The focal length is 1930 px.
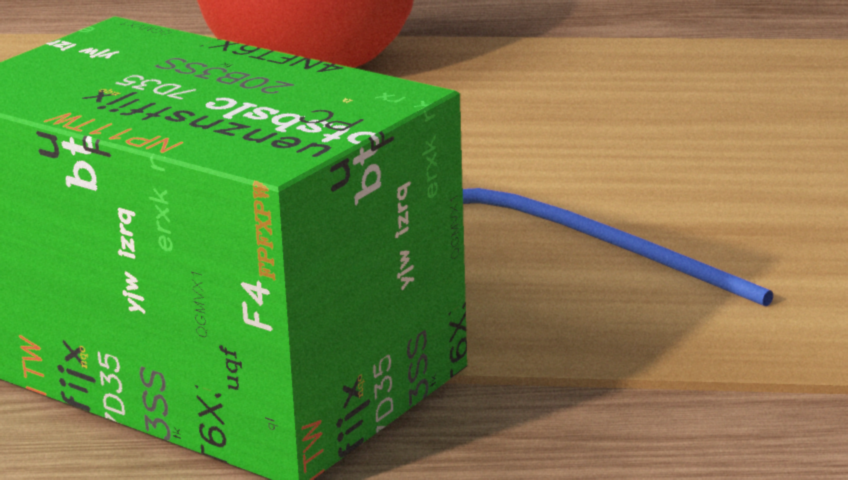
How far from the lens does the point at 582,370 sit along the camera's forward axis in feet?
1.652

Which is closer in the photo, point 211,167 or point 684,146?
point 211,167

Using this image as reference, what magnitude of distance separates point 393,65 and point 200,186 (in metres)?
0.291

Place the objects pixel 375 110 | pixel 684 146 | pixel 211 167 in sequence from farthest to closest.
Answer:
1. pixel 684 146
2. pixel 375 110
3. pixel 211 167

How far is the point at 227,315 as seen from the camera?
1.466ft

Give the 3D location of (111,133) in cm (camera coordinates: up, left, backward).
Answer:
(2.5, 7.3, -45.5)

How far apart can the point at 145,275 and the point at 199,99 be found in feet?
0.153

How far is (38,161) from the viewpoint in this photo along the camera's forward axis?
46.6cm

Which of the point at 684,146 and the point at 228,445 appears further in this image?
the point at 684,146

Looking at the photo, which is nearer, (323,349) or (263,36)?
(323,349)

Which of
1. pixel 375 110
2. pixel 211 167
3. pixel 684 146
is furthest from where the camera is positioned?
pixel 684 146

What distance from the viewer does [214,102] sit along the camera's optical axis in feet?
1.545

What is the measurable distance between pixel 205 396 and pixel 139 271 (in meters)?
0.034

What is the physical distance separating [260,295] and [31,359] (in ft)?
0.292

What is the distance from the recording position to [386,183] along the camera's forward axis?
45.6 cm

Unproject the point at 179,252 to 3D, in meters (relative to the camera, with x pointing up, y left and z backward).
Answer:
(-0.003, 0.057, -0.448)

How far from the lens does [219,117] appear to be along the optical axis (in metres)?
0.462

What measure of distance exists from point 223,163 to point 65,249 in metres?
0.059

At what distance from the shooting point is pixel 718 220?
58.5 cm

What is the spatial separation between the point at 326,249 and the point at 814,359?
14.2cm

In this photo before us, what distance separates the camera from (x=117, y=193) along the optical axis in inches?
17.86

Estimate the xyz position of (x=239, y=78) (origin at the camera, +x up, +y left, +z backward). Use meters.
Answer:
(0.041, 0.046, -0.486)

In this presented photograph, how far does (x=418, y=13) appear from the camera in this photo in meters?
0.781
